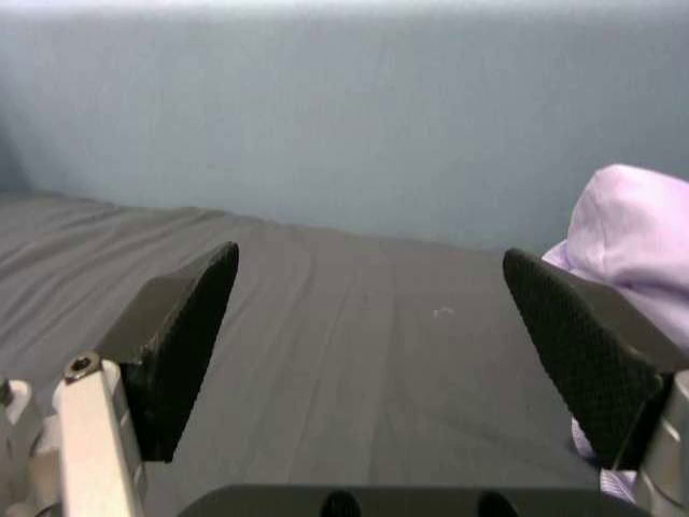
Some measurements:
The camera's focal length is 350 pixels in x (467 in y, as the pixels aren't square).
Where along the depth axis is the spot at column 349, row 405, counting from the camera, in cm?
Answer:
33.1
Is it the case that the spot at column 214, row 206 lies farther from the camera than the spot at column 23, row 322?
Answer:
yes
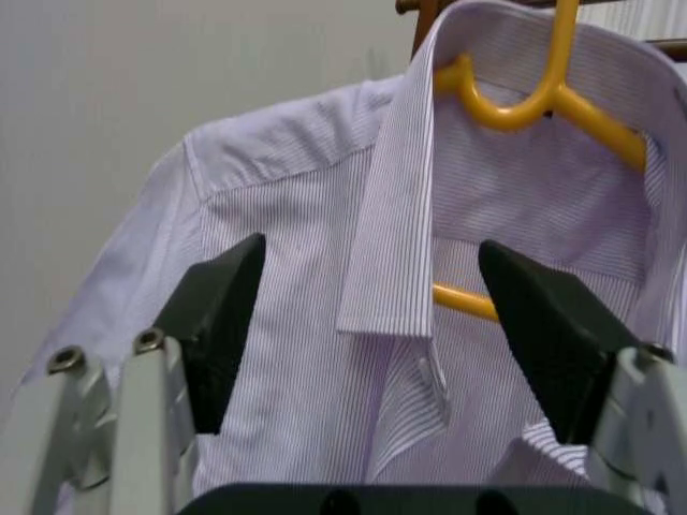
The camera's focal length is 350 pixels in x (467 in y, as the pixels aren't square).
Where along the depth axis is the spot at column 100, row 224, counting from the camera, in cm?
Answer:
44.5
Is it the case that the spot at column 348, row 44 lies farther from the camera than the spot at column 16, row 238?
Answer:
yes
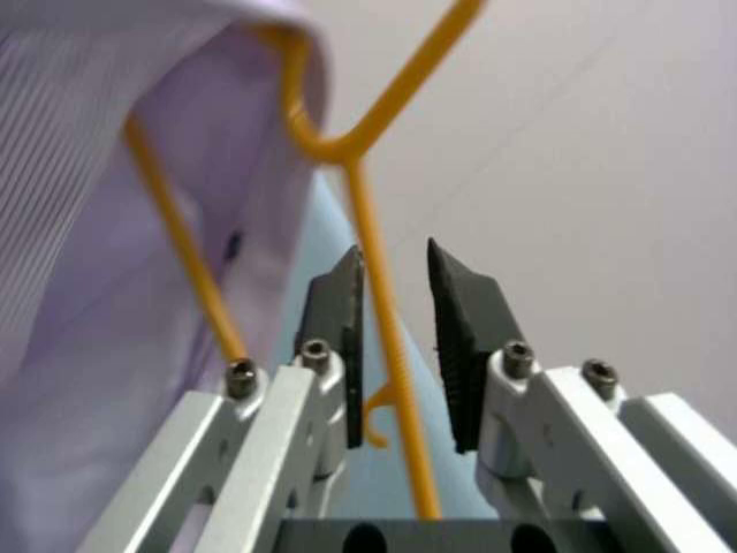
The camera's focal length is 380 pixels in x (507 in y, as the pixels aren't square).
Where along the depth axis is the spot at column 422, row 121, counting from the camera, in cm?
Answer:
72.8
